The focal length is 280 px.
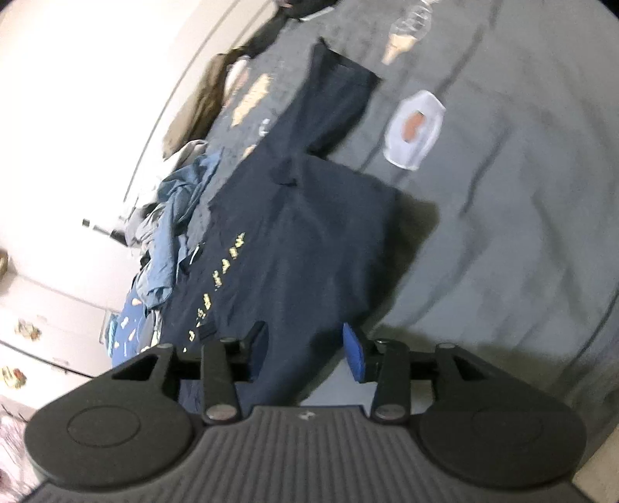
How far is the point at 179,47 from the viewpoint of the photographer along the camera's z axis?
4.001 ft

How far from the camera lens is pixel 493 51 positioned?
0.14 metres

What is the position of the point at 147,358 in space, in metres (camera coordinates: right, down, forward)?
(-0.052, 0.032, 0.080)

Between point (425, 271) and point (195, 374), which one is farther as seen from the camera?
point (425, 271)

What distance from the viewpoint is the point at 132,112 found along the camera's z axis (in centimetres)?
136.3

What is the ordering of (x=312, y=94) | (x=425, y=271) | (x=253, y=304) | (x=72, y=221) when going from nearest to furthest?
(x=425, y=271) → (x=253, y=304) → (x=312, y=94) → (x=72, y=221)

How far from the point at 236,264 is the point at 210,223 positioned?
0.23 metres

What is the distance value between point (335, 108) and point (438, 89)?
13.3cm

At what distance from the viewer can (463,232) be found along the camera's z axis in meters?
0.14

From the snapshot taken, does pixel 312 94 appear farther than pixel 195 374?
Yes

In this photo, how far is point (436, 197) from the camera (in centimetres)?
15.7

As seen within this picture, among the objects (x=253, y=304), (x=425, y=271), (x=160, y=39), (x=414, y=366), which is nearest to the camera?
(x=414, y=366)

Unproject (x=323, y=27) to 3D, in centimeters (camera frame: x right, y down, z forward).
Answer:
(3.7, -51.3, 48.2)

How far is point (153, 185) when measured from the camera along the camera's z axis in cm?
100.4

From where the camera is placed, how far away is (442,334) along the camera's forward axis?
0.431ft

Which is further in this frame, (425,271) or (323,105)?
(323,105)

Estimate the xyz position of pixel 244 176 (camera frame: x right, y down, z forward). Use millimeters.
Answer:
(-101, -136, 448)

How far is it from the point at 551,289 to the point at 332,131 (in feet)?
0.81

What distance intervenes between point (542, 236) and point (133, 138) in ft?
6.44

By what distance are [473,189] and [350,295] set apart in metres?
0.09

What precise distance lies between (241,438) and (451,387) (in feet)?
0.17

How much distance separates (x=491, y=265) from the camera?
0.12 metres

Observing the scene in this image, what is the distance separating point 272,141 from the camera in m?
0.40
